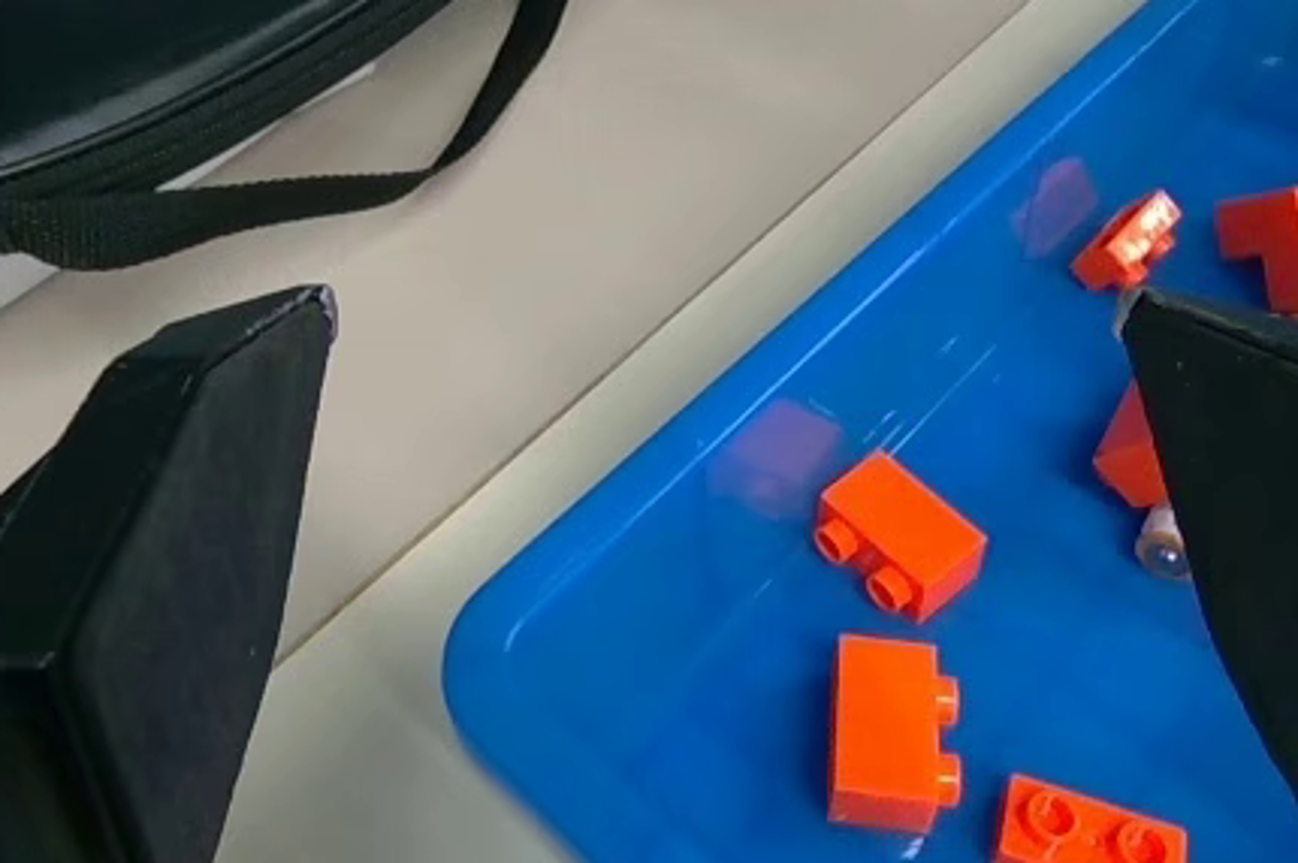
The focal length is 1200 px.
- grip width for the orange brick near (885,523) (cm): 2
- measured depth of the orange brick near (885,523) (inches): 9
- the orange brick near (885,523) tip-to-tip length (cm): 3
